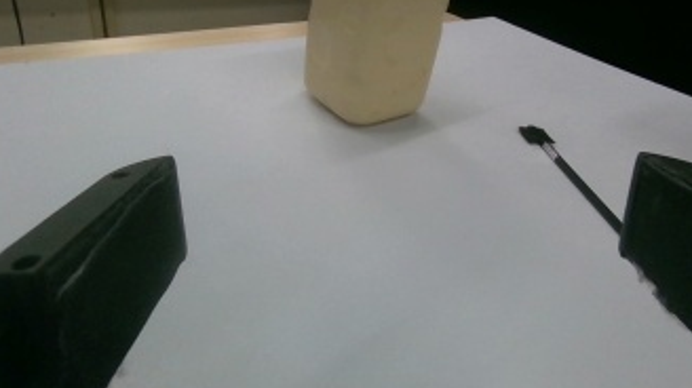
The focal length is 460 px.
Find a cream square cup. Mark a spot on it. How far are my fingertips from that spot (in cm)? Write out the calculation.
Where the fingertips would meet: pixel (396, 172), depth ≈ 11.4 cm
Cream square cup: pixel (376, 1), depth ≈ 29.7 cm
Forward = object depth - fingertip depth = 29.7 - 11.4 = 18.3 cm
Right of the fingertips ≈ 0.3 cm
Down from the fingertips ≈ -9.9 cm
Straight-line distance = sqrt(forward^2 + right^2 + down^2) = sqrt(18.3^2 + 0.3^2 + (-9.9)^2) = 20.8 cm
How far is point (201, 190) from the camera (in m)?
0.265
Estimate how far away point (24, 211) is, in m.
0.230
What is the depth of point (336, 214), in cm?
26.6
